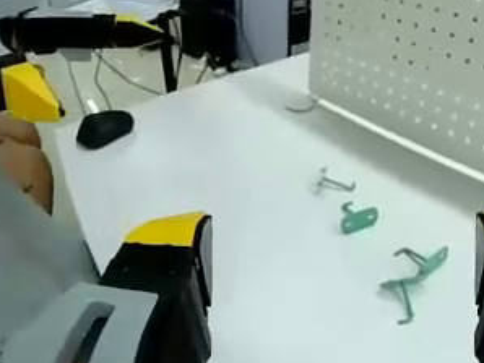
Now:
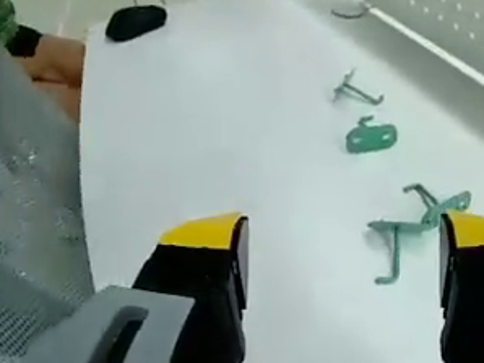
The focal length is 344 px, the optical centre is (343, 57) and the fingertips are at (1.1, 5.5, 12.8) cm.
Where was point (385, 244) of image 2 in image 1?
[396, 296]
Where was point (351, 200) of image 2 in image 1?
[357, 270]
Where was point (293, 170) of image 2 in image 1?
[301, 257]
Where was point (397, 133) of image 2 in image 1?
[377, 212]
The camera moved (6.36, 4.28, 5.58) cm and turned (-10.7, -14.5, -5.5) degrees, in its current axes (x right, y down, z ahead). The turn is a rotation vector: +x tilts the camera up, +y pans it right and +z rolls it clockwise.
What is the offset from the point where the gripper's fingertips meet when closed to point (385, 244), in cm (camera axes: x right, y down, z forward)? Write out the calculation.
Same point in image 1: (396, 296)
Lens distortion: noticeable, but triangulation still works here
Corrected for the turn = (396, 296) rotated by (10.7, 14.5, 5.5) degrees = (460, 229)
Disparity in x = 460 - 385 = 75 px
Pixels from centre = 460 - 343 = 117 px
Depth = (focal length × move right - pixels from centre × move ahead) / disparity = (344 × 6.36 - 117 × 5.58) / 75 = (2187.84 - 652.86) / 75 = 1534.98 / 75 = 20.5 cm
Right of the camera ≈ 2.8 cm
Down from the camera ≈ 12.6 cm
Offset = (right, down, depth) - fingertips = (2.8, 12.6, 20.5) - (1.1, 5.5, 12.8) = (1.7, 7.1, 7.7) cm
Would the fingertips close on that exact spot? no
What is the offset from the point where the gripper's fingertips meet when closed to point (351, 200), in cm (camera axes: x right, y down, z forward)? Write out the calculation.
Same point in image 1: (357, 270)
Lens distortion: noticeable, but triangulation still works here
Corrected for the turn = (357, 270) rotated by (10.7, 14.5, 5.5) degrees = (425, 199)
Disparity in x = 425 - 351 = 74 px
Pixels from centre = 425 - 343 = 82 px
Depth = (focal length × move right - pixels from centre × move ahead) / disparity = (344 × 6.36 - 82 × 5.58) / 74 = (2187.84 - 457.56) / 74 = 1730.28 / 74 = 23.4 cm
Right of the camera ≈ 0.6 cm
Down from the camera ≈ 10.4 cm
Offset = (right, down, depth) - fingertips = (0.6, 10.4, 23.4) - (1.1, 5.5, 12.8) = (-0.5, 4.9, 10.6) cm
Would the fingertips close on that exact spot? no
